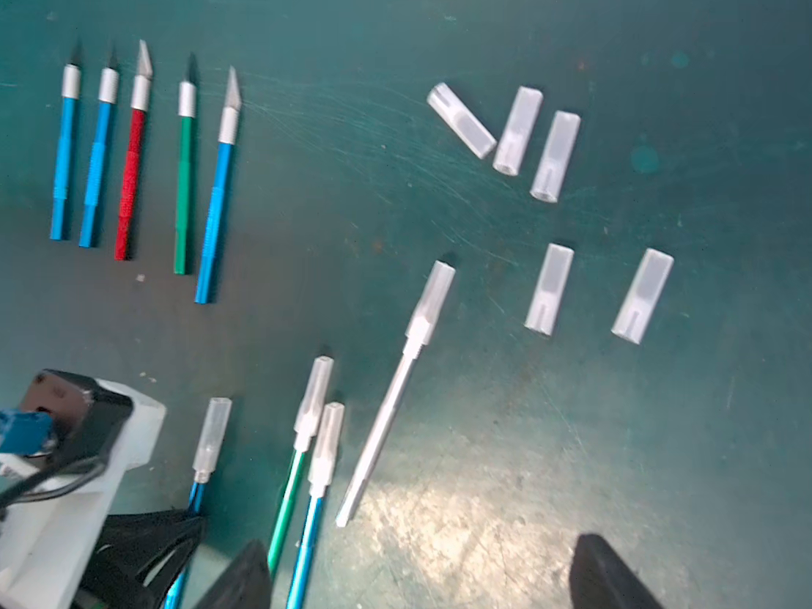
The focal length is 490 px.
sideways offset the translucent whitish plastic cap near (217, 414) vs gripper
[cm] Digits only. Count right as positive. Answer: -11.7
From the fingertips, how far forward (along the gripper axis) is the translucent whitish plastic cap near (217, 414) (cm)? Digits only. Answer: 17.0
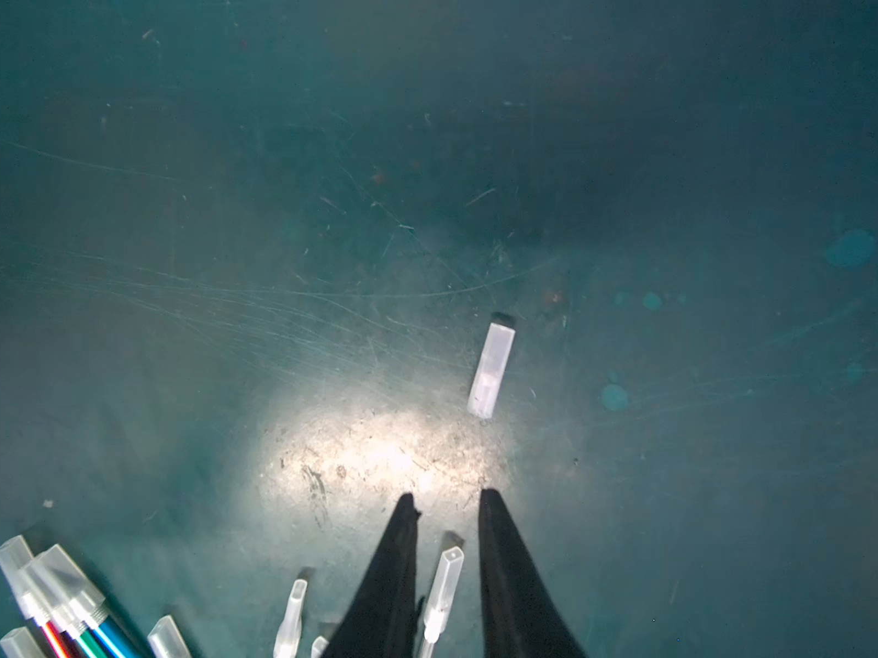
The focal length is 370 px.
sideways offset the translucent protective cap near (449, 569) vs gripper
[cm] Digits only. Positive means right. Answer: 0.4
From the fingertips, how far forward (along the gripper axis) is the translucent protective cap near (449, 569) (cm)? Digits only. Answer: 5.3
